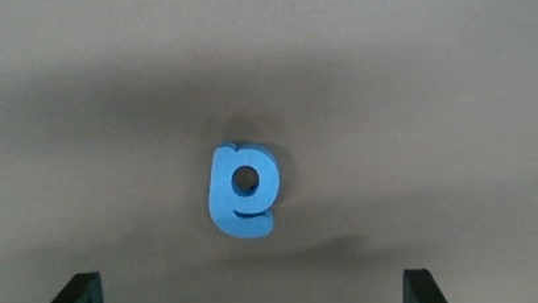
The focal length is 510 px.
To grasp the small blue letter, what opening width is needed? Use centimeters.
Answer:
Approx. 2.4 centimeters
What distance separates the small blue letter from the camera? Use centimeters.
Answer:
Approx. 18.1 centimeters
